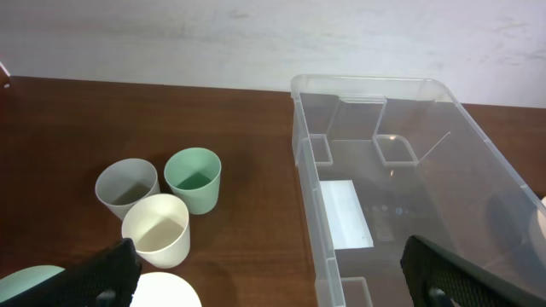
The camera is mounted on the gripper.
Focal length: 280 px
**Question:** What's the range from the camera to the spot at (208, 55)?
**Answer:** 59.3 centimetres

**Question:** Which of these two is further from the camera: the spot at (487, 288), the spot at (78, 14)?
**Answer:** The spot at (78, 14)

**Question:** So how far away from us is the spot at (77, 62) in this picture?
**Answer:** 59.9 centimetres

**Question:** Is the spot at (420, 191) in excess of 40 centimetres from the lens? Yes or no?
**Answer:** Yes

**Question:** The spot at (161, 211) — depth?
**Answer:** 37.0 centimetres

